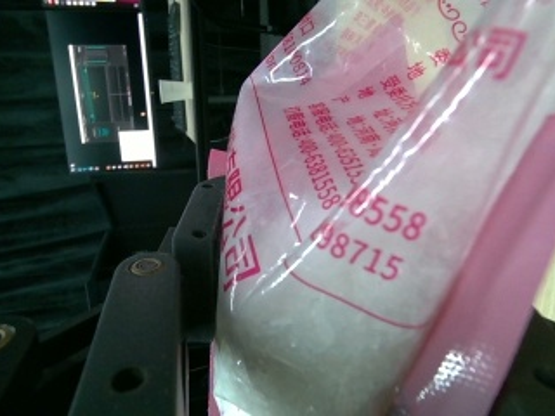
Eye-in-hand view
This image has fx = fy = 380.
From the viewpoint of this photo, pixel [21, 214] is 1.96 meters away.
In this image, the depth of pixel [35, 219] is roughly 1.98 meters.
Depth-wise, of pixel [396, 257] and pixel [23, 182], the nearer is pixel [396, 257].
